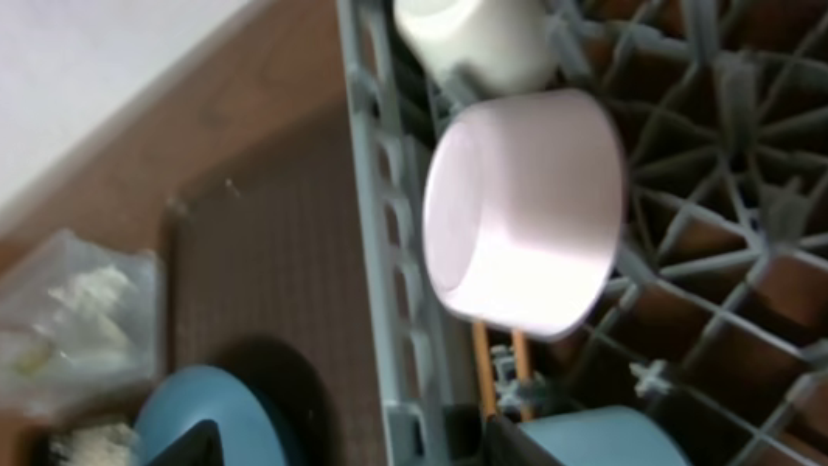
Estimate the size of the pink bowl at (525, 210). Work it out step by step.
Physical size ≈ 10.4 cm
Edges: (524, 95), (524, 331)
Apparent size = 331 - 95 = 236 px
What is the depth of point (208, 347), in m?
0.480
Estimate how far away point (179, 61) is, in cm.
62.1
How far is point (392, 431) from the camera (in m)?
0.235
